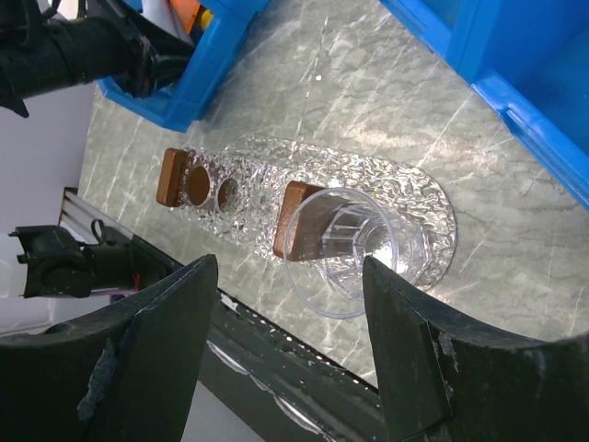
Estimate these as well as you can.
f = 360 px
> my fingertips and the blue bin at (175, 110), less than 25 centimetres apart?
No.
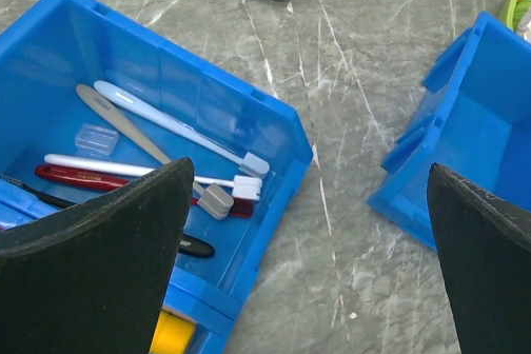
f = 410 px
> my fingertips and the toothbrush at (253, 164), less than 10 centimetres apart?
No.
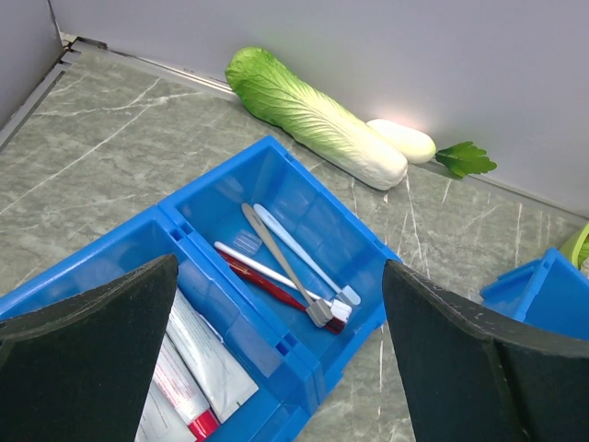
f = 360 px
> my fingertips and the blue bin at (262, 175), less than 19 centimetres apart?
No.
